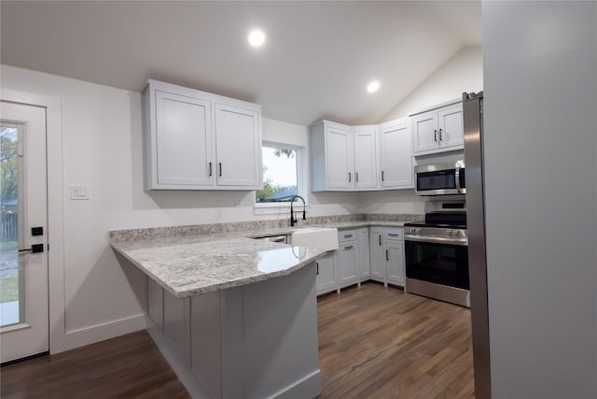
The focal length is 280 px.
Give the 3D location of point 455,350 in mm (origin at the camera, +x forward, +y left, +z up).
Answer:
(2117, -1187, -1141)

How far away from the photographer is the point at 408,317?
2766mm

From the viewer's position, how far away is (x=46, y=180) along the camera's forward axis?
2.26 m

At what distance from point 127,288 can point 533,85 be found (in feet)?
10.4

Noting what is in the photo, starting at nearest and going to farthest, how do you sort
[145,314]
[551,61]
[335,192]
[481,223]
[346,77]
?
[551,61] → [481,223] → [145,314] → [346,77] → [335,192]

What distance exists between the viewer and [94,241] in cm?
247

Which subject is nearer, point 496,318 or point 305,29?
point 496,318

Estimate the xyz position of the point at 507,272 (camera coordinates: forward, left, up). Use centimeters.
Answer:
(99, -74, -26)

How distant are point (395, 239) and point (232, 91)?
2.68m

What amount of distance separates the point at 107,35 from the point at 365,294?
3597mm

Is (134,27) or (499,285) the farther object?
(134,27)

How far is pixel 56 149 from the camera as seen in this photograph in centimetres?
230

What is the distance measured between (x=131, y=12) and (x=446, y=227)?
3509 mm

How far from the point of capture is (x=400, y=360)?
2.02 meters

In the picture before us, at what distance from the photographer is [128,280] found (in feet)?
8.66

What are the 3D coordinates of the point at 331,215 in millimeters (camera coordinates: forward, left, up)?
(4324, -511, -245)

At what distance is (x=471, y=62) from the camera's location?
362 cm

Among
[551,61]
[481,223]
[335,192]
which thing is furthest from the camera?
[335,192]

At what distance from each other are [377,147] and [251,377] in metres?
3.51

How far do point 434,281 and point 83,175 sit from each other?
12.1 feet

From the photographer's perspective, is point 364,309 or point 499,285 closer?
point 499,285

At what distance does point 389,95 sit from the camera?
412 cm

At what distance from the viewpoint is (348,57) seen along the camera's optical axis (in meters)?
3.22
